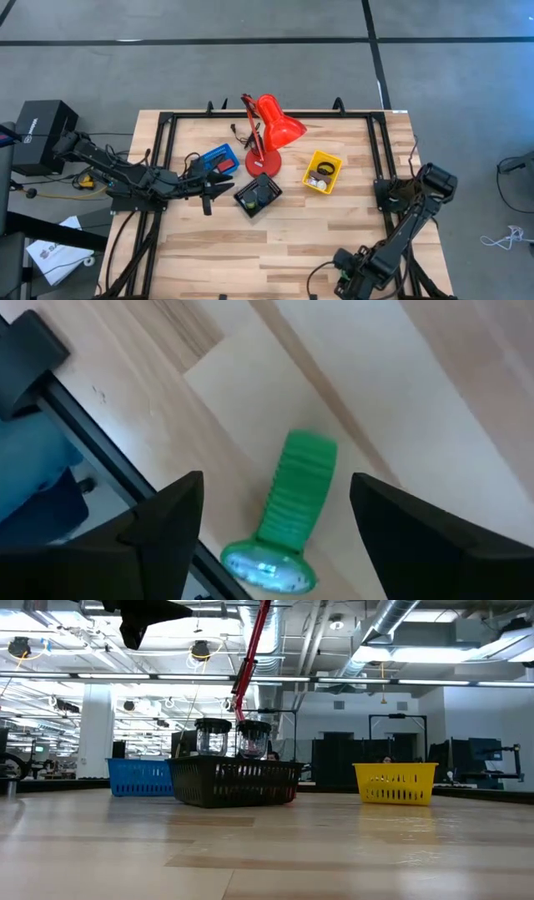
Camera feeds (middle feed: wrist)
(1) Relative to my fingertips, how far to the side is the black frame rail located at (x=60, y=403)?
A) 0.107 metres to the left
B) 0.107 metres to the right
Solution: A
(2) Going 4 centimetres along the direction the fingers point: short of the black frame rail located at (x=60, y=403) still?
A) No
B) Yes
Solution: B
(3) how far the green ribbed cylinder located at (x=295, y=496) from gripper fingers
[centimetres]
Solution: 1.0 centimetres
